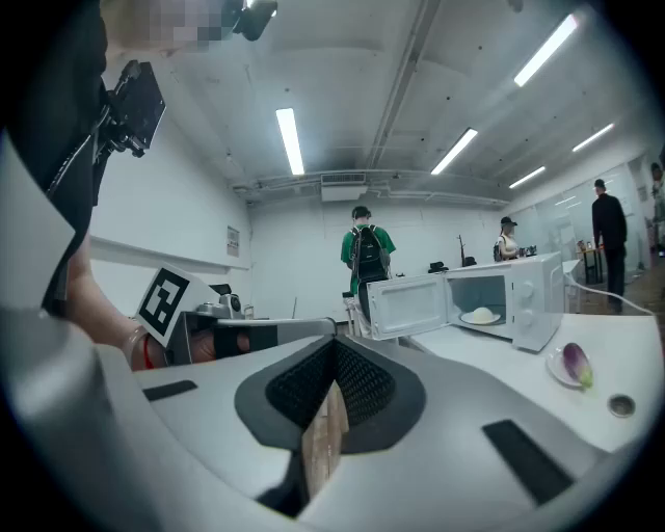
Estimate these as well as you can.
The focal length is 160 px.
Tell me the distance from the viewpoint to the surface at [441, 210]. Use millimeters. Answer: roughly 3779 millimeters
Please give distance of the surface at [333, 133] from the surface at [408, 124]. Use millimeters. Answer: roughly 1442 millimeters
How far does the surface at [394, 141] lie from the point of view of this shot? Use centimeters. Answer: roughly 266.1 centimeters
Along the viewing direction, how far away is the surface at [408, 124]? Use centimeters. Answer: roughly 220.1 centimeters
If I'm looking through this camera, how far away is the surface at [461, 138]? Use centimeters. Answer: roughly 171.3 centimeters
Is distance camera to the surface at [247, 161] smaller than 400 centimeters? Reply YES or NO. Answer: YES
